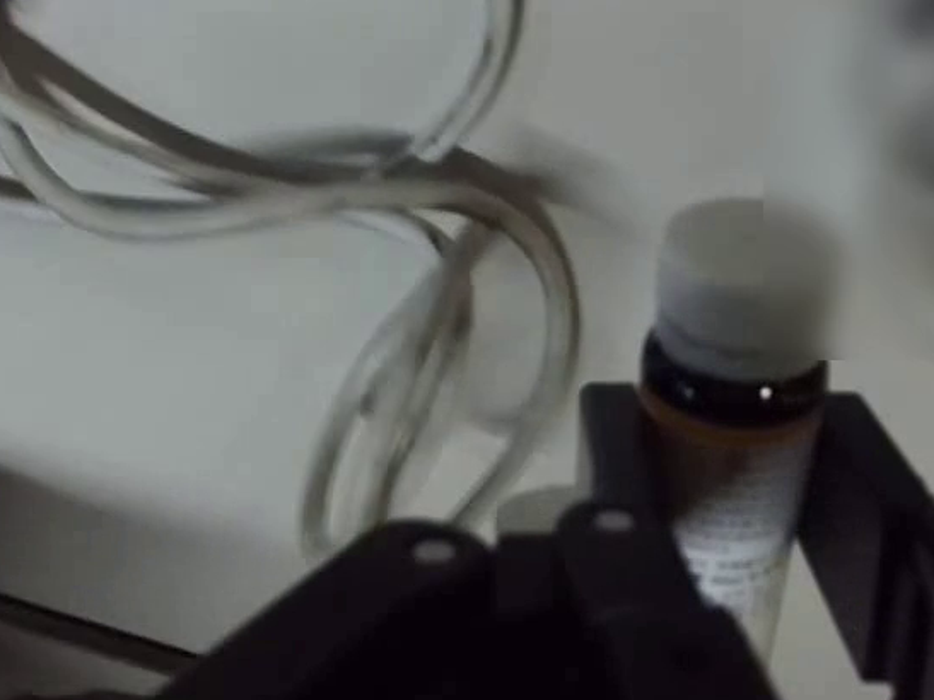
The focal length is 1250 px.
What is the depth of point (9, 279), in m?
0.39
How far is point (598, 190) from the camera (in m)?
0.37
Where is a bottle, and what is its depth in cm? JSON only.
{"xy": [736, 374], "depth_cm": 15.0}
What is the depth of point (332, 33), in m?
0.34
